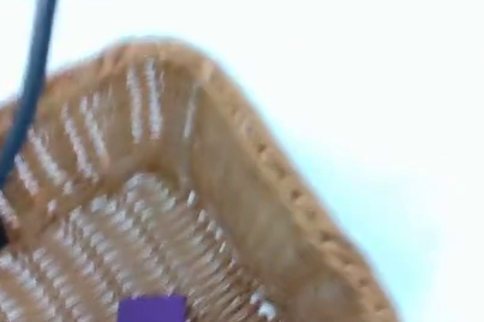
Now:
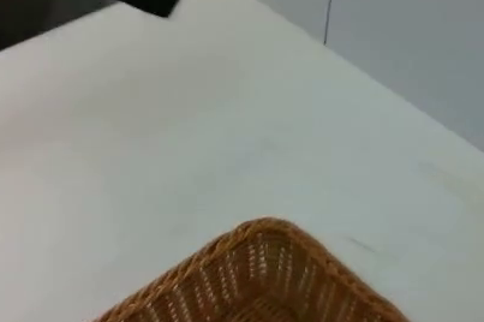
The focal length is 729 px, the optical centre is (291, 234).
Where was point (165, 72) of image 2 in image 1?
out of view
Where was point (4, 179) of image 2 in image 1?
out of view
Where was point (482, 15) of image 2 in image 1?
out of view
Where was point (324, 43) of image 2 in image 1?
out of view
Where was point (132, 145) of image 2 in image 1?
out of view
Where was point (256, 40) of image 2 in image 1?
out of view
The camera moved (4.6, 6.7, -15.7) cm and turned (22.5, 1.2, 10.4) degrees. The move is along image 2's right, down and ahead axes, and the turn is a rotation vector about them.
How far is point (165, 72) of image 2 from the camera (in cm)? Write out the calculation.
In image 1: out of view, so can't triangulate
Depth: about 83.7 cm
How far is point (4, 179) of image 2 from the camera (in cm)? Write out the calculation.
In image 1: out of view, so can't triangulate
Depth: about 70.8 cm
